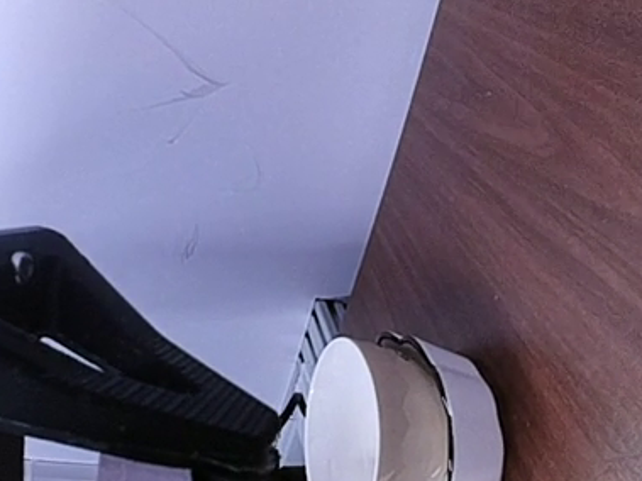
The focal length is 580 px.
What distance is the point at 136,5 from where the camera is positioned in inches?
16.11

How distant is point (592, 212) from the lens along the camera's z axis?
0.25 meters

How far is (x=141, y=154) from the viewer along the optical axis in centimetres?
47.6

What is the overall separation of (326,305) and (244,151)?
0.616 ft

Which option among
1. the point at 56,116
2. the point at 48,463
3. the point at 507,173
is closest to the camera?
the point at 507,173

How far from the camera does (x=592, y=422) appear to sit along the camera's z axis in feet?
0.75

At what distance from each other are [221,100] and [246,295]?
0.20m

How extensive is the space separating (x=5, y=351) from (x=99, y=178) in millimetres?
431

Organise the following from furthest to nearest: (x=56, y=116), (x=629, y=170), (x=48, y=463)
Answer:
(x=56, y=116), (x=48, y=463), (x=629, y=170)

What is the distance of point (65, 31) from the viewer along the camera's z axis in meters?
0.41

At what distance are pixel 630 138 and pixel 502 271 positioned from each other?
0.365 feet

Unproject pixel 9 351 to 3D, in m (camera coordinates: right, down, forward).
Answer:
(-0.048, 0.016, 0.078)

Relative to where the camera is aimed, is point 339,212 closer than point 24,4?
No

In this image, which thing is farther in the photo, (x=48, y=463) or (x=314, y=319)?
(x=314, y=319)

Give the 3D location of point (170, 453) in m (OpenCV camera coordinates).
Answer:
(-0.023, 0.033, 0.083)

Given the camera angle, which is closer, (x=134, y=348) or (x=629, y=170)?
(x=134, y=348)

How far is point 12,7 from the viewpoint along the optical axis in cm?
38.3

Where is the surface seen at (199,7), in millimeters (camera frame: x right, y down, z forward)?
(-92, -184, 421)

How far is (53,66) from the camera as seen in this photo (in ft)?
1.37

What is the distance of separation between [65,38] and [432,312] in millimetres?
349

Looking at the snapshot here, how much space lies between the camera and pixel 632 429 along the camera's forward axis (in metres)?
0.21

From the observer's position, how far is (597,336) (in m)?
0.24

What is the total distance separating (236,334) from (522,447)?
0.38 metres
